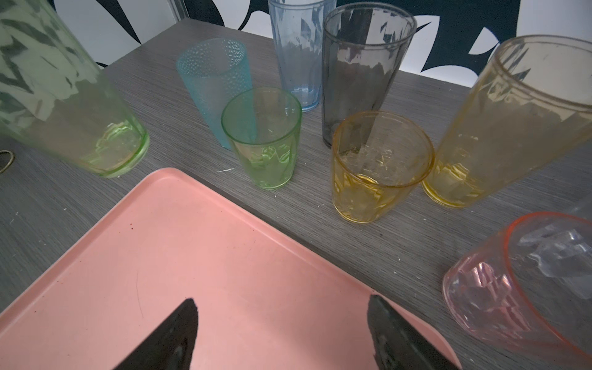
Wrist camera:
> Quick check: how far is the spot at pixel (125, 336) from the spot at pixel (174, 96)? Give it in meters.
0.360 meters
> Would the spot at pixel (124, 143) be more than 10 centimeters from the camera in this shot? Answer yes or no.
Yes
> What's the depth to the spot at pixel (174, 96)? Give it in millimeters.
395 millimeters
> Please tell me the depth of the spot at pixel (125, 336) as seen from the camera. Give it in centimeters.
19.8 centimeters
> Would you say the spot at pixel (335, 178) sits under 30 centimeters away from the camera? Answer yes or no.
Yes
